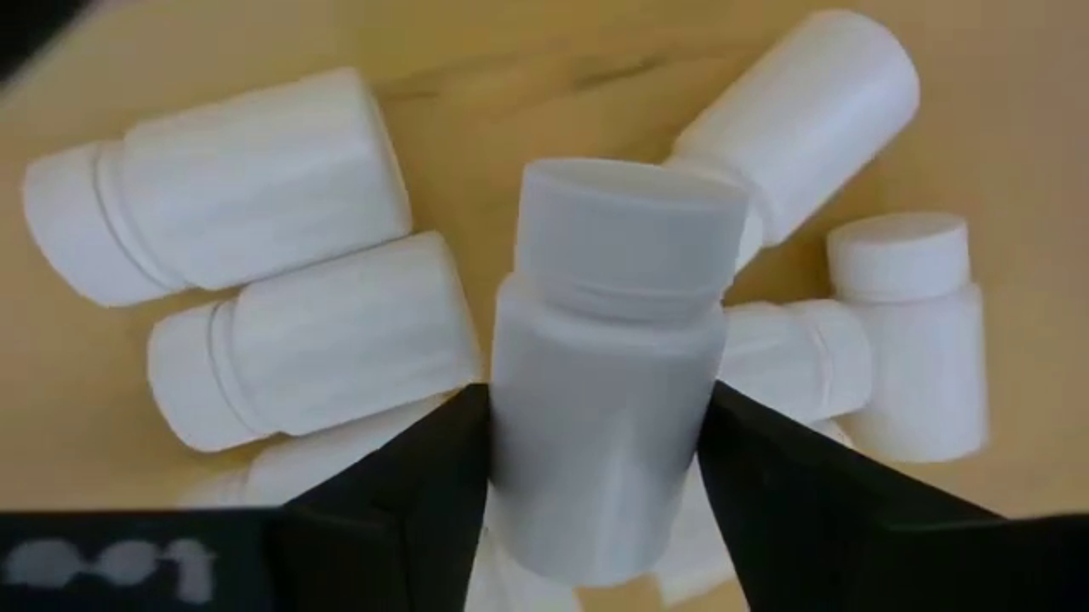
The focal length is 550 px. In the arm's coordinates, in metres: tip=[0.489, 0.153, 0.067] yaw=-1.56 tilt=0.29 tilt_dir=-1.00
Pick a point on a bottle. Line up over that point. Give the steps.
Bottle: pixel (610, 323)
Where the gripper would land: (599, 407)
Gap right in the picture ≈ -0.007 m
Gap up in the picture ≈ 0.023 m
Picture right, in the arm's axes = (cos(yaw), sin(yaw)) = (cos(-1.56), sin(-1.56)) = (0.011, -1.000)
Picture up, in the arm's axes = (-sin(yaw), cos(yaw)) = (1.000, 0.011)
Move = gap right * picture right + gap up * picture up = -0.007 * (0.011, -1.000) + 0.023 * (1.000, 0.011) = (0.023, 0.007) m
Goal = tip + move = (0.489, 0.153) + (0.023, 0.007) = (0.512, 0.160) m
Length of the move = sqrt(0.023^2 + 0.007^2) = 0.024 m
Lined up already (within 0.02 m)? 0.024 >= 0.02, so no
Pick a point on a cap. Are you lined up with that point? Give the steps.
Cap: pixel (897, 254)
Where the gripper would land: (599, 407)
Gap right in the picture ≈ 0.098 m
Gap up in the picture ≈ 0.026 m
Picture right, in the arm's axes = (cos(yaw), sin(yaw)) = (cos(-1.56), sin(-1.56)) = (0.011, -1.000)
Picture up, in the arm's axes = (-sin(yaw), cos(yaw)) = (1.000, 0.011)
Move = gap right * picture right + gap up * picture up = 0.098 * (0.011, -1.000) + 0.026 * (1.000, 0.011) = (0.027, -0.098) m
Goal = tip + move = (0.489, 0.153) + (0.027, -0.098) = (0.516, 0.055) m
Length of the move = sqrt(0.027^2 + (-0.098)^2) = 0.102 m
Lined up (within 0.02 m)? 0.102 >= 0.02, so no
